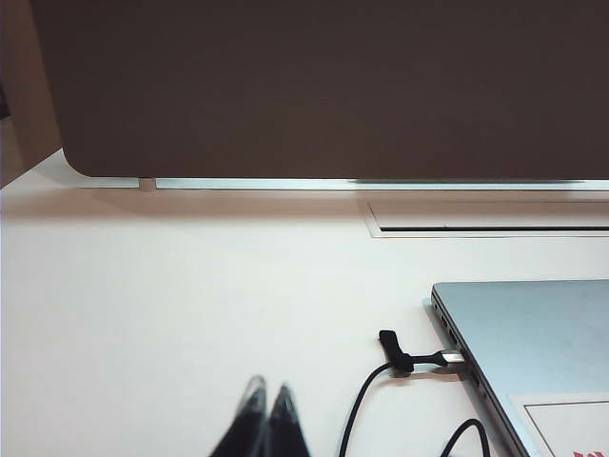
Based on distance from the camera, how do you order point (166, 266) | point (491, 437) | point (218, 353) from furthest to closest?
1. point (166, 266)
2. point (218, 353)
3. point (491, 437)

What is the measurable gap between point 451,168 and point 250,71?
320mm

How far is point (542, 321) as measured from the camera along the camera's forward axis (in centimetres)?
35.4

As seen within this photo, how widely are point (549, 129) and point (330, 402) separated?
0.527m

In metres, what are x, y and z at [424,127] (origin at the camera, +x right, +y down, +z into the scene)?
(0.157, -0.144, 0.606)

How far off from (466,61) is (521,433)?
462 mm

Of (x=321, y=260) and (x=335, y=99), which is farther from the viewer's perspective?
(x=335, y=99)

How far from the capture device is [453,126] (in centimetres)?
60.9

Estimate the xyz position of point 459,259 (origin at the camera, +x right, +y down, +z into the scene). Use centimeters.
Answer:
(16.3, 3.3, 48.1)

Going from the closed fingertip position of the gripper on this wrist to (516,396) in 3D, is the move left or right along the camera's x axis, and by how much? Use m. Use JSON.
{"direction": "right", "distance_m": 0.141}

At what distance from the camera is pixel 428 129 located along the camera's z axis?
609mm

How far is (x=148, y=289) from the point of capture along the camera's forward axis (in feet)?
1.348

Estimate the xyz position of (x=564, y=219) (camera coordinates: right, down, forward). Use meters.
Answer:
(0.340, -0.014, 0.586)

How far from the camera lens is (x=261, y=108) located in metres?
0.577

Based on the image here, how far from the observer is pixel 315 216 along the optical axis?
57.0cm

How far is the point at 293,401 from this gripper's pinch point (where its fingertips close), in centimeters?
21.9

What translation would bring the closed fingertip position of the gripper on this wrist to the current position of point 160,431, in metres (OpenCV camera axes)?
(-0.087, 0.090, 0.179)

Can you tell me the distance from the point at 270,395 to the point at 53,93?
1.960 ft

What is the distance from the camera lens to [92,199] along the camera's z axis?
1.973ft

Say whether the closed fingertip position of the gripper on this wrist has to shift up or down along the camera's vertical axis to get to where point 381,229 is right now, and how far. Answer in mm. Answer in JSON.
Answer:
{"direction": "up", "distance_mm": 38}

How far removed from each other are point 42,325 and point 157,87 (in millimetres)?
327

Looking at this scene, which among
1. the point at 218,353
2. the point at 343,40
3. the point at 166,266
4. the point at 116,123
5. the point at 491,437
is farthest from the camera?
the point at 116,123

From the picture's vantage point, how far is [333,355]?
0.339m

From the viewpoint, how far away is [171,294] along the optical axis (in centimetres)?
40.5

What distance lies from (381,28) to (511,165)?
285 millimetres

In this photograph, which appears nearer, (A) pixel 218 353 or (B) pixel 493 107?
(A) pixel 218 353
